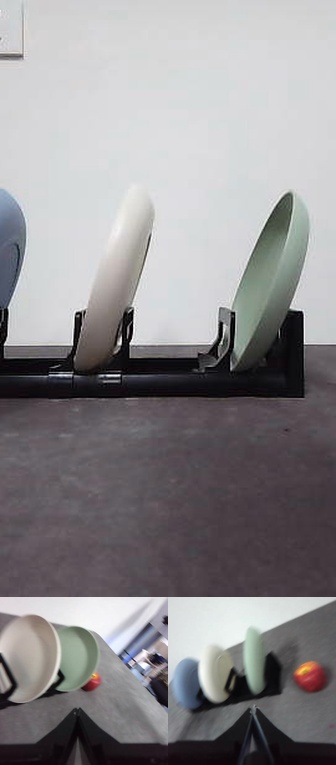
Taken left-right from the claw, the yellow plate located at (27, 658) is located 12.2 centimetres left.
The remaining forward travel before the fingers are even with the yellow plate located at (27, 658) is 27.6 centimetres.
